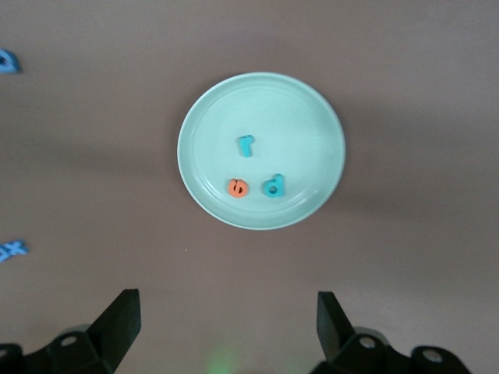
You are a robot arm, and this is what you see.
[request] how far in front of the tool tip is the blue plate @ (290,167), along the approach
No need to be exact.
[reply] The approach-axis offset between the TCP and the blue plate @ (290,167) is 9 inches.
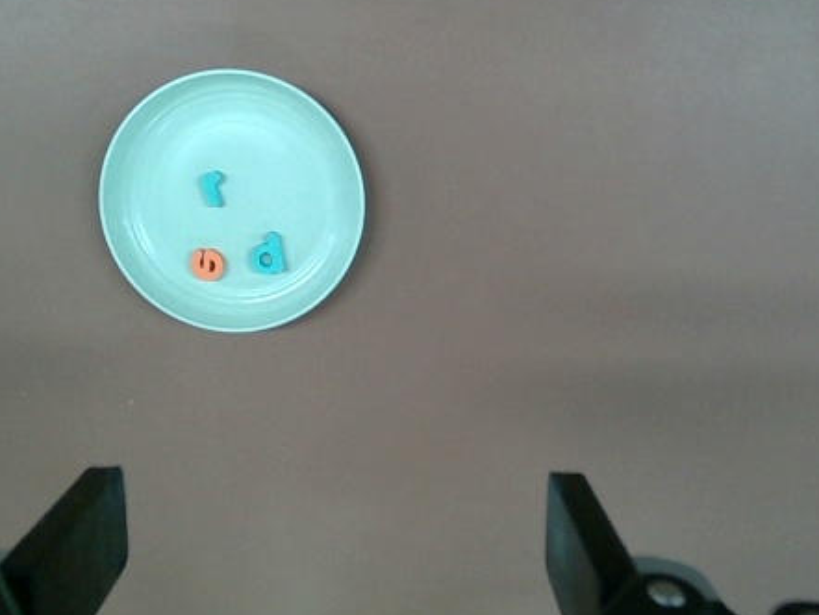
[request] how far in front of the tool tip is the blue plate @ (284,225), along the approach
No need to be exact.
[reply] The approach-axis offset between the TCP and the blue plate @ (284,225) is 16 inches.
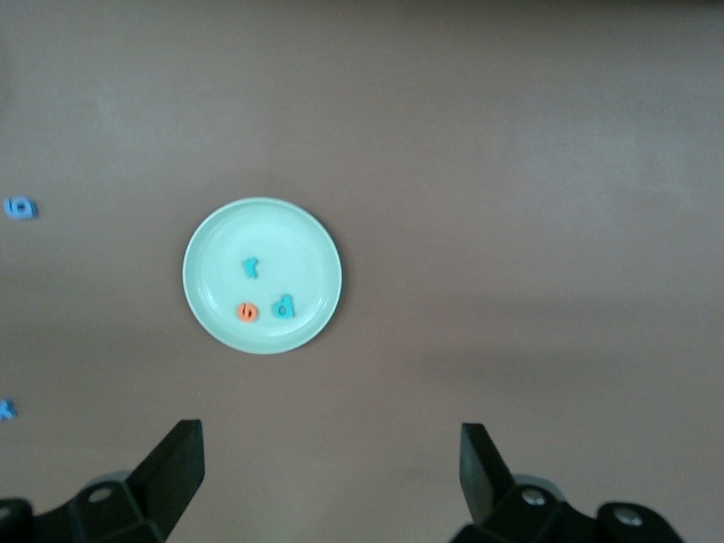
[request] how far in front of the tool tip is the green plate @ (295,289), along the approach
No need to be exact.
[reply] The approach-axis offset between the TCP and the green plate @ (295,289) is 16 inches.
